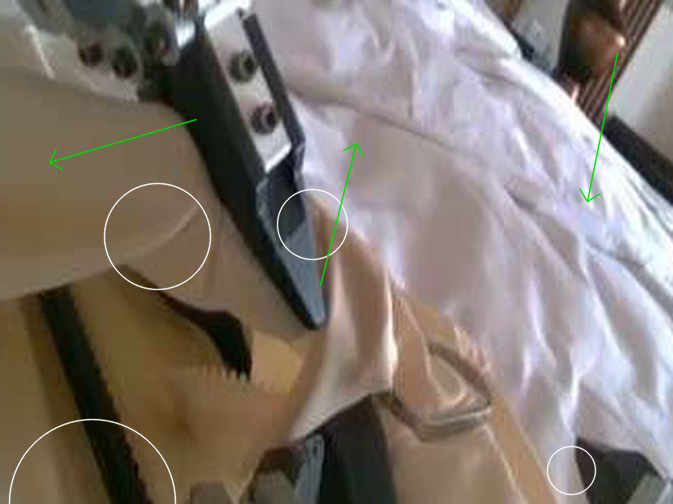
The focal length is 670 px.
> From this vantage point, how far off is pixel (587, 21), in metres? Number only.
2.037
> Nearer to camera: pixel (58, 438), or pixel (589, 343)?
pixel (58, 438)
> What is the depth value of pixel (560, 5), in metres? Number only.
2.265
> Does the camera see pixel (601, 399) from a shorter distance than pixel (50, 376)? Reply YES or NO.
NO
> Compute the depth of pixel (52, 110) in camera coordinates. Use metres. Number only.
0.203
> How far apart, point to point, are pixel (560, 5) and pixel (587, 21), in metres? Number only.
0.250
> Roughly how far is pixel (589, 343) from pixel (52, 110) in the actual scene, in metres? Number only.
0.474
